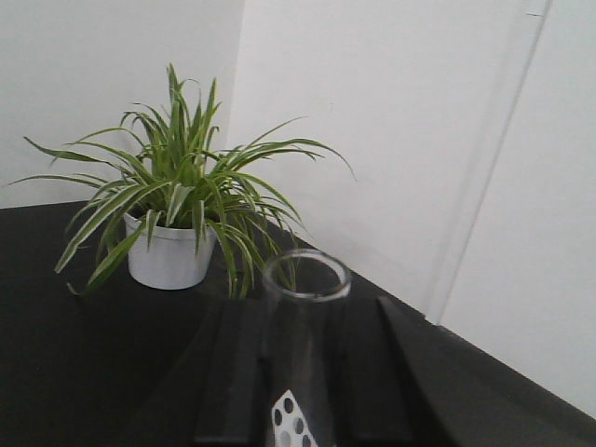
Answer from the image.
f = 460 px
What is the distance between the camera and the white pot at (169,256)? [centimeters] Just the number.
77.4
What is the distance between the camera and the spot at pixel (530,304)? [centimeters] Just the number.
77.2
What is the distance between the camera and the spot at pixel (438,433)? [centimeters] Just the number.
6.8
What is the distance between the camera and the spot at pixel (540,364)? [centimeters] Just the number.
77.2
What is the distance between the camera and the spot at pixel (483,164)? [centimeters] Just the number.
79.9
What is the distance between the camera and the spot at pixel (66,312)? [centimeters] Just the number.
69.7
